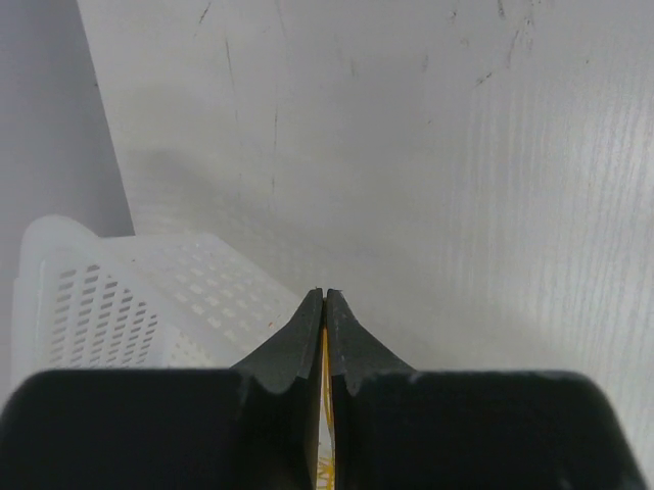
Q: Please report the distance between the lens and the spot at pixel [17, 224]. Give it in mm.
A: 303
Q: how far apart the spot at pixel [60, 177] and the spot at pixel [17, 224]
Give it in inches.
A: 1.9
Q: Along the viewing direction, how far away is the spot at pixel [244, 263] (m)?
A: 0.263
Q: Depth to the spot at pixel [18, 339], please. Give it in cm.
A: 24.1
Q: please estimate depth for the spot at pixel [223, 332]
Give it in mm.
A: 177
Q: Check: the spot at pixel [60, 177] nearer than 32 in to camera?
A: Yes
